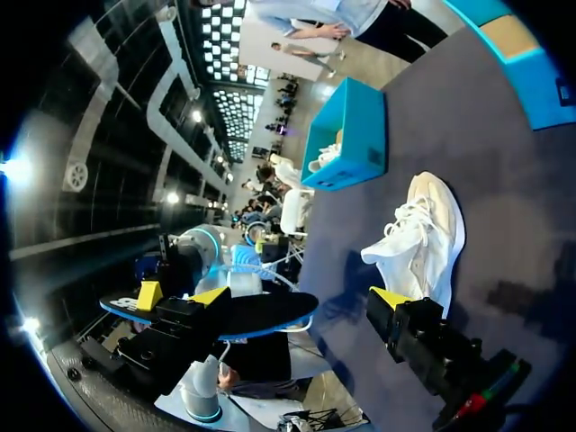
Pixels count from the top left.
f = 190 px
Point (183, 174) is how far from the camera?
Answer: Around 610.1 cm.
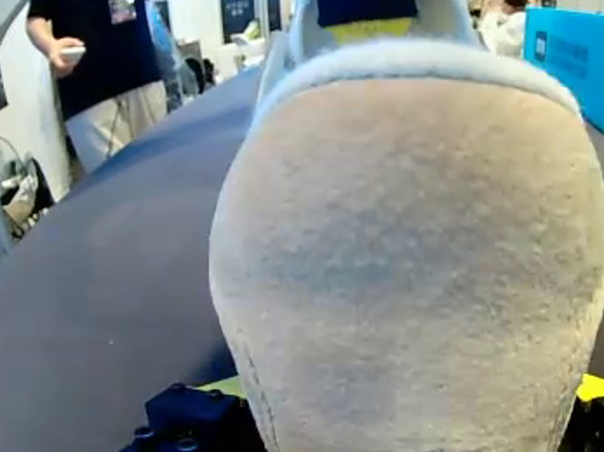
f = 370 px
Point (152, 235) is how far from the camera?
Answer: Around 26.3 cm.
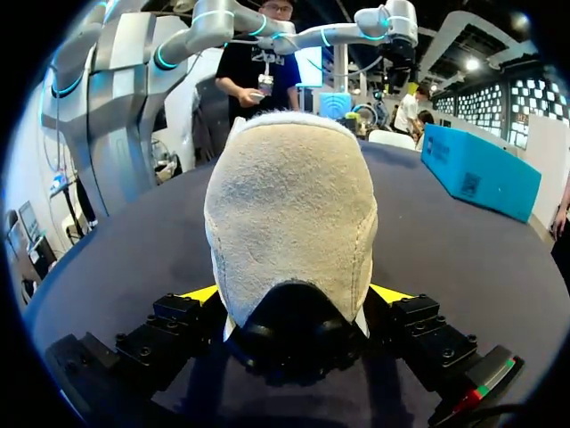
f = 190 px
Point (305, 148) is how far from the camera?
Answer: Around 4.9 cm.
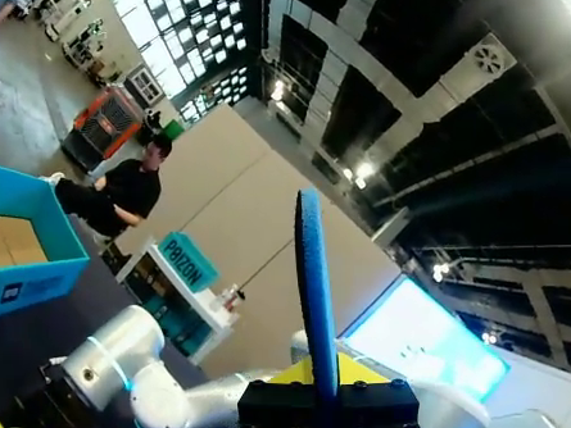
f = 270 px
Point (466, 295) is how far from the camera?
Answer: Around 615.5 cm.
